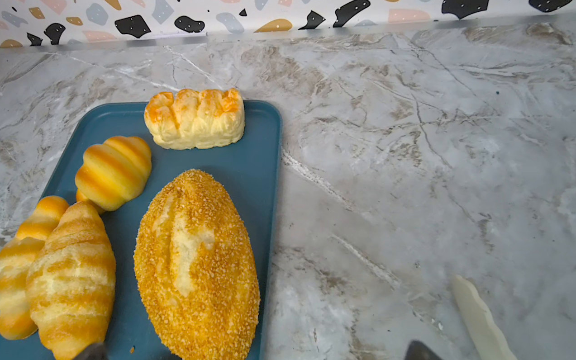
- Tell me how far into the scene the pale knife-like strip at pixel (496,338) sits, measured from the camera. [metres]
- 0.216 metres.
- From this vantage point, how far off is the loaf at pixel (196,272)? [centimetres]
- 22.3 centimetres.
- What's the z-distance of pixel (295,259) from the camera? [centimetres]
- 28.6 centimetres.
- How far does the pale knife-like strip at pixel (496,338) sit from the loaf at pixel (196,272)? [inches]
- 8.2 inches.
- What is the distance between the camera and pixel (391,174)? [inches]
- 12.7 inches.
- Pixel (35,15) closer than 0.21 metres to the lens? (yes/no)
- No.
